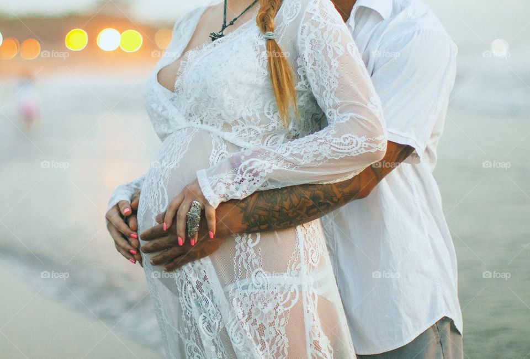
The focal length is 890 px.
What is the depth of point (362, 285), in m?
1.582
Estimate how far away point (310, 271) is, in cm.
141.1
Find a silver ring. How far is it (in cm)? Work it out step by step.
Pixel: (193, 219)
Endpoints: (190, 237), (196, 201)
Span in pixels = √((196 - 190)² + (237 - 201)²) = 36 px
True span ≈ 5.8 cm
Distance from the camera = focal length × true span / span in pixels = 890 × 5.8 / 36 = 143.4 cm
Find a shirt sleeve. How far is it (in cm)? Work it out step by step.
Pixel: (414, 85)
Endpoints: (407, 160), (419, 30)
Span in pixels = √((419 - 407)² + (160 - 30)²) = 131 px
True span ≈ 22.3 cm
Distance from the camera = focal length × true span / span in pixels = 890 × 22.3 / 131 = 151.5 cm
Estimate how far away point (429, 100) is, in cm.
151.1
